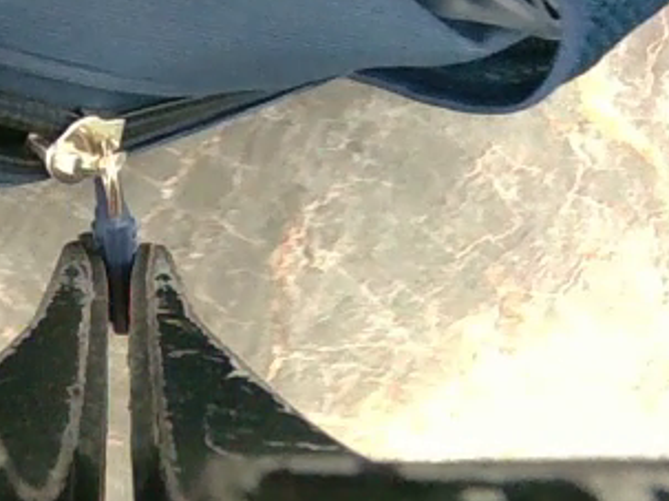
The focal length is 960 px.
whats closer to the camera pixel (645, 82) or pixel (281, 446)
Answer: Pixel (281, 446)
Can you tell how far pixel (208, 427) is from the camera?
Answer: 82 mm
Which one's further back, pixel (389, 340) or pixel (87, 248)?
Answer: Pixel (389, 340)
